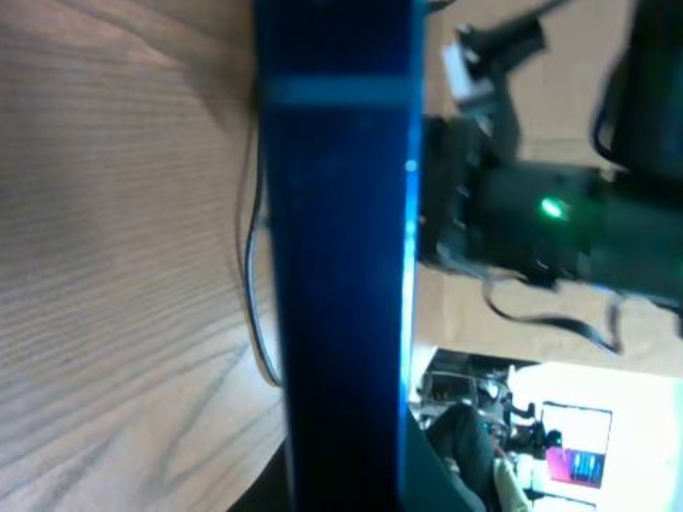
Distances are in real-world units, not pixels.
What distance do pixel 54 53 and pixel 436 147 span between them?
16.7 centimetres

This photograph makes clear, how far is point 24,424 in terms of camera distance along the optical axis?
0.636 ft

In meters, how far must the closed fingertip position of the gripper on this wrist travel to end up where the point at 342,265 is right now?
0.049

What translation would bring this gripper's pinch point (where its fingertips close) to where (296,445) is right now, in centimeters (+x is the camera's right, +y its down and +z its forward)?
(-1.0, -0.7, -2.8)

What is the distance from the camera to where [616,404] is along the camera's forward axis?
2700mm

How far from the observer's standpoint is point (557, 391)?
2.788 metres

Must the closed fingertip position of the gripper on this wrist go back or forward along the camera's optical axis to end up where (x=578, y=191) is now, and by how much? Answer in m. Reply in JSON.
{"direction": "forward", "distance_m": 0.100}

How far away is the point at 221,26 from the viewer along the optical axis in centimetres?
29.2

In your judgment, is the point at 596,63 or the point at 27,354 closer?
the point at 27,354

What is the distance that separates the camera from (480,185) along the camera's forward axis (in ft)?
0.708

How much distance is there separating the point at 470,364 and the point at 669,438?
1.334 m

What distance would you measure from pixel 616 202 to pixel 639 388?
3.072 m

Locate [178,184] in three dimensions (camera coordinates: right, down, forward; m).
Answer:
(-0.092, -0.041, 0.265)

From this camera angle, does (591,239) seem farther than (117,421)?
No

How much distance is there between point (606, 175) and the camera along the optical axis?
19.4 cm

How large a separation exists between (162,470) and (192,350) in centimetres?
6.8

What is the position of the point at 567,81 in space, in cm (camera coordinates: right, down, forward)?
(37.3, -28.8, 74.3)

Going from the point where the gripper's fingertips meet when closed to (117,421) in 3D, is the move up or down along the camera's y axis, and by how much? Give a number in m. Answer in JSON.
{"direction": "down", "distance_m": 0.049}

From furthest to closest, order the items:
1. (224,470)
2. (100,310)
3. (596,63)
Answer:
1. (596,63)
2. (224,470)
3. (100,310)

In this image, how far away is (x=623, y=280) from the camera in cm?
19.0

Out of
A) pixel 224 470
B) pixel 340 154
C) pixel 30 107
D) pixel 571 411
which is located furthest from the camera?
pixel 571 411

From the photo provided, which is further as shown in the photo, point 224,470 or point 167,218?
point 224,470

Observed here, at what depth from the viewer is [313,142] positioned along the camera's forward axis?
0.055 m

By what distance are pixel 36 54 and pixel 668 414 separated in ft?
10.985

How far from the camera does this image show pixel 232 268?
314 mm

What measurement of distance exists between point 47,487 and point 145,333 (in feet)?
0.256

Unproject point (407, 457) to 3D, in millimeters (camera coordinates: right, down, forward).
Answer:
(9, 29, 65)
